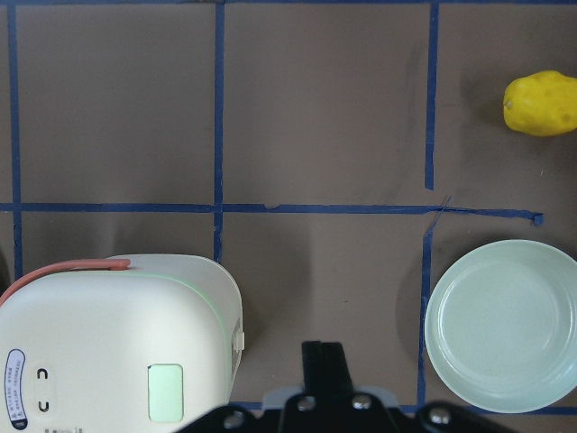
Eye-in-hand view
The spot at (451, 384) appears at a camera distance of 18.5 inches.
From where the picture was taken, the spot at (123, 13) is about 18.7 inches away.
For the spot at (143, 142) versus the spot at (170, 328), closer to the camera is the spot at (170, 328).
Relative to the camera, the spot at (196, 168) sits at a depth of 19.1 inches.
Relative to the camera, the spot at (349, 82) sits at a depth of 18.7 inches.
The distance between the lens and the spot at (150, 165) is 19.2 inches.
